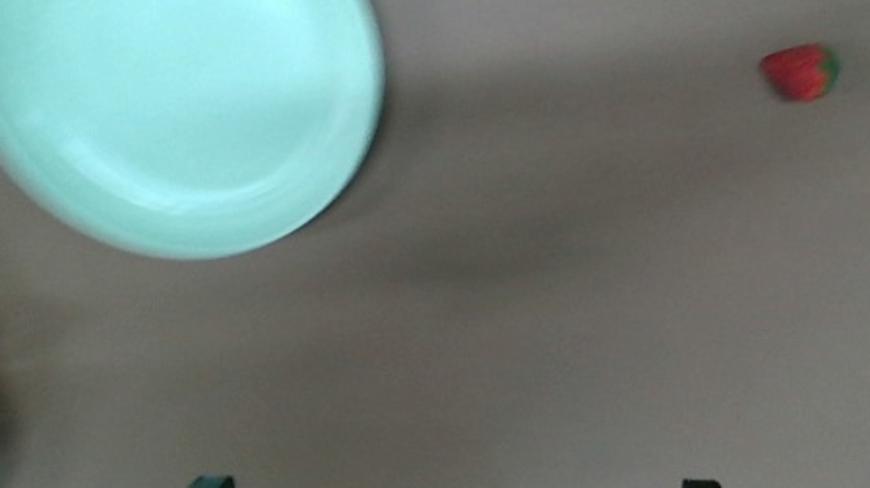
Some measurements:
For my lab report, what is the width of the strawberry at [801, 72] (metres)? Answer in a sentence. From the image, the width of the strawberry at [801, 72] is estimated at 0.034 m.
Can you estimate how far the strawberry at [801, 72] is from the pale mint-green plate at [167, 49] (metres)? Answer in a sentence. As the crow flies, the pale mint-green plate at [167, 49] to the strawberry at [801, 72] is 0.333 m.
Quick one: depth of the strawberry at [801, 72] (metres)? Answer in a sentence. The strawberry at [801, 72] has a depth from the camera of 0.398 m.
